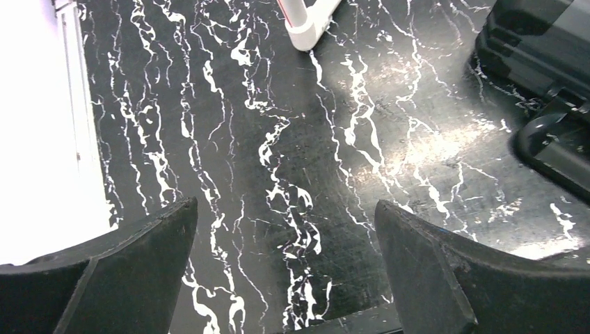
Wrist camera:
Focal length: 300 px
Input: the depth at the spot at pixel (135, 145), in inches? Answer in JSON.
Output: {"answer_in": 17}
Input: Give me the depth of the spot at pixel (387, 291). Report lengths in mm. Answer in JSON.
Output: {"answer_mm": 312}
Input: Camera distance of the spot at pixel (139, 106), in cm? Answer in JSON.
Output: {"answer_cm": 45}
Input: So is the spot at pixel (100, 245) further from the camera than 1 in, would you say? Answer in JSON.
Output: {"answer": true}
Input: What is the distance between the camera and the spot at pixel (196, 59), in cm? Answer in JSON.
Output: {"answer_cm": 44}
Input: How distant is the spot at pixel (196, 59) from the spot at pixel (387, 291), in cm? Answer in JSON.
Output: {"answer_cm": 39}
